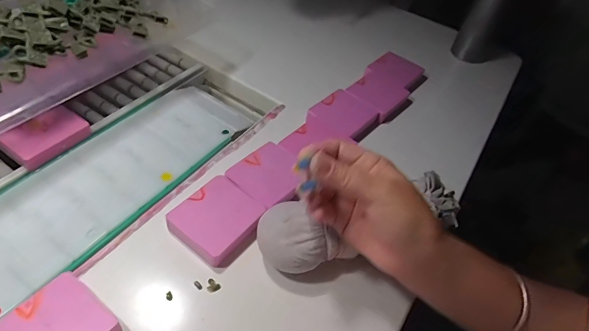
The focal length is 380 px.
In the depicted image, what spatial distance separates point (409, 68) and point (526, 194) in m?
1.004

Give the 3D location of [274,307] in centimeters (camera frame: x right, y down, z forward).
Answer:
(-1.9, 12.8, 33.7)

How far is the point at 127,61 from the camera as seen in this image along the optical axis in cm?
53.3

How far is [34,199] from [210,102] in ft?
0.784

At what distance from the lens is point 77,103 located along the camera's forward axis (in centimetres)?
46.7

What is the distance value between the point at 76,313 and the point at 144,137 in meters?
0.211

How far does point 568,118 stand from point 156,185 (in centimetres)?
106.4

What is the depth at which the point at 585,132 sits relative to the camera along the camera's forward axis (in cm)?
106.5

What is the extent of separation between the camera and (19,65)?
33.3 centimetres

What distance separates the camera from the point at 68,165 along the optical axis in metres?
0.390

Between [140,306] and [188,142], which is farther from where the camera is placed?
[188,142]

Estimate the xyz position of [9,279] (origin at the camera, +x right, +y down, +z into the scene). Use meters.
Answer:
(-0.242, 0.097, 0.302)

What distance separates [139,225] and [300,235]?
0.164 meters

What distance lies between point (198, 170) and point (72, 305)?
188mm

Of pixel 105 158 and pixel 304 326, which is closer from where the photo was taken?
pixel 304 326

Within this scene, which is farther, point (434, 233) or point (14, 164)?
point (14, 164)

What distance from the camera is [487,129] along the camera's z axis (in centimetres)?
96.1

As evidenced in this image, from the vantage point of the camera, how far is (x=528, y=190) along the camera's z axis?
4.482ft

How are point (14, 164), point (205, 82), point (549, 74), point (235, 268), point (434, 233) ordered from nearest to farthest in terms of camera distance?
point (434, 233) → point (235, 268) → point (14, 164) → point (205, 82) → point (549, 74)

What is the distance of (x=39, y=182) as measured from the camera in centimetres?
37.0

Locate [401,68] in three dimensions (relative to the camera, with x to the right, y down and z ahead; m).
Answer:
(0.171, -0.157, 0.632)

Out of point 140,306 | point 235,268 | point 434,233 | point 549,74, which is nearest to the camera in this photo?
point 434,233

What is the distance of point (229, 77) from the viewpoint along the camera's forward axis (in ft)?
1.866
